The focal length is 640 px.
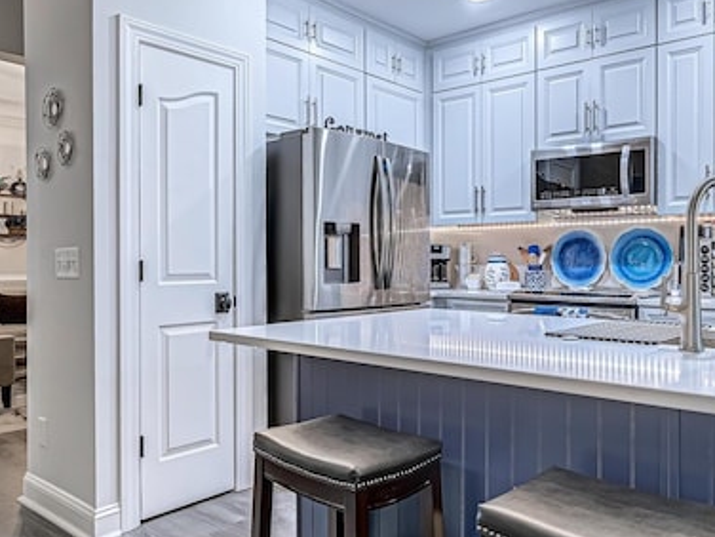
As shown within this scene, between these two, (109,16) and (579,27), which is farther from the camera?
(579,27)

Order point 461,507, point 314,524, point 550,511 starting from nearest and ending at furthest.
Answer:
point 550,511
point 461,507
point 314,524

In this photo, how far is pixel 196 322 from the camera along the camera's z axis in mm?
3069

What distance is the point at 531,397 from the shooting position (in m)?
1.54

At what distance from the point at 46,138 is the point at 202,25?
34.0 inches

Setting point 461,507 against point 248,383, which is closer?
point 461,507

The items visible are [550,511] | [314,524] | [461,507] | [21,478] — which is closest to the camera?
[550,511]

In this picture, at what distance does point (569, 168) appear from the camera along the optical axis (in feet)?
12.9

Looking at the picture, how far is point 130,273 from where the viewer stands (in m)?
2.84

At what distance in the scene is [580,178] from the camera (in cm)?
389

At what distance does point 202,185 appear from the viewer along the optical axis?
3116 mm

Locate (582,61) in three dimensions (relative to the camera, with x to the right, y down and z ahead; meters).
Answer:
(1.41, -1.29, 3.91)

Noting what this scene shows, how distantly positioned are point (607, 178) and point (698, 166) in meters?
0.52

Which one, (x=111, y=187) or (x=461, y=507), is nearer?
(x=461, y=507)

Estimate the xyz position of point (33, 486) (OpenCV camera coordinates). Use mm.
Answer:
(-1477, 1010, 3142)

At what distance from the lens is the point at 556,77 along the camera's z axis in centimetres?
405

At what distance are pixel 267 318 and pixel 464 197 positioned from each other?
5.98 ft

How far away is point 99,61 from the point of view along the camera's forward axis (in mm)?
2784

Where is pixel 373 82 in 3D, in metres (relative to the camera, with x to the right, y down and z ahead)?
(0.12, -1.24, 4.37)

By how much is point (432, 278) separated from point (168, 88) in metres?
2.52

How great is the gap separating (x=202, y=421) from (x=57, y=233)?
105cm

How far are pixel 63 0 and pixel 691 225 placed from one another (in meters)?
2.76

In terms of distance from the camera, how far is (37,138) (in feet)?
10.4
